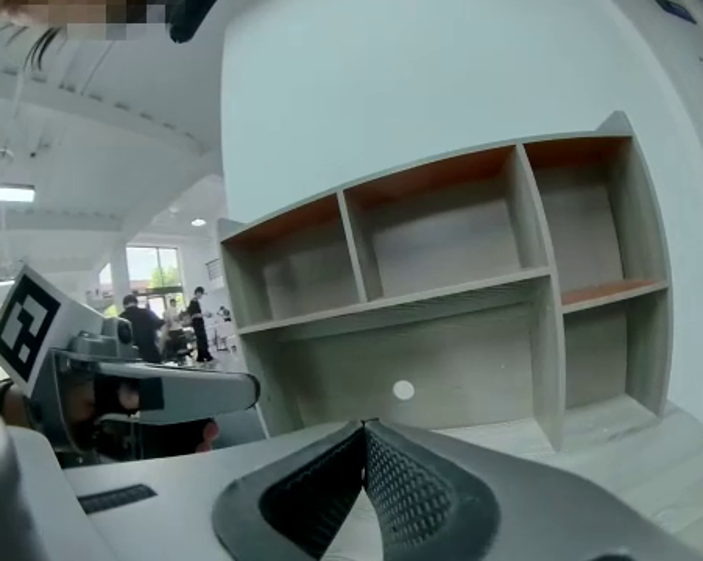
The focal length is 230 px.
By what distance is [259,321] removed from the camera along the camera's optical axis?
56.3cm

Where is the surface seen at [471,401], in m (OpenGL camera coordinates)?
(0.271, -0.272, -0.452)

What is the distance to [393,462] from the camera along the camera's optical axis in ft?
0.241

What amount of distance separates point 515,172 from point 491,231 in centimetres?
13.2

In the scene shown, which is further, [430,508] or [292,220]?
[292,220]

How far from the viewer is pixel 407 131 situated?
0.490m

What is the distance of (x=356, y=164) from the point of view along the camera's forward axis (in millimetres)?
531

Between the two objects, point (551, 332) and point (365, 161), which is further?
point (365, 161)

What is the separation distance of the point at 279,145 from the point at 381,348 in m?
0.599

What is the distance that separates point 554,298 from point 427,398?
348 mm

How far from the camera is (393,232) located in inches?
19.90

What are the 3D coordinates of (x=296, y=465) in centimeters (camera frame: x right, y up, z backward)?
(-1.8, -5.8, -6.1)

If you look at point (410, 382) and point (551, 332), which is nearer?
point (551, 332)

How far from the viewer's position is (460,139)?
452 millimetres

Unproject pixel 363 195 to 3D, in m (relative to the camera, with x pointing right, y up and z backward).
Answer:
(0.023, 0.164, -0.441)

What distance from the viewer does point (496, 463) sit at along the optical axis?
5.5 centimetres

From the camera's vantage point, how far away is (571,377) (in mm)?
369

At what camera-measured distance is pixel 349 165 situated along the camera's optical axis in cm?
53.6

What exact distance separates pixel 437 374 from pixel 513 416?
21.4cm

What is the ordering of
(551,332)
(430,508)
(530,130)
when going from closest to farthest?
(430,508)
(551,332)
(530,130)

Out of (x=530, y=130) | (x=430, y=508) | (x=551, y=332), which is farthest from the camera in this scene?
(x=530, y=130)

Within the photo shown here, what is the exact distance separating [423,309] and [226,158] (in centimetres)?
73.7

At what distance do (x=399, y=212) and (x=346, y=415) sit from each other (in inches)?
20.39
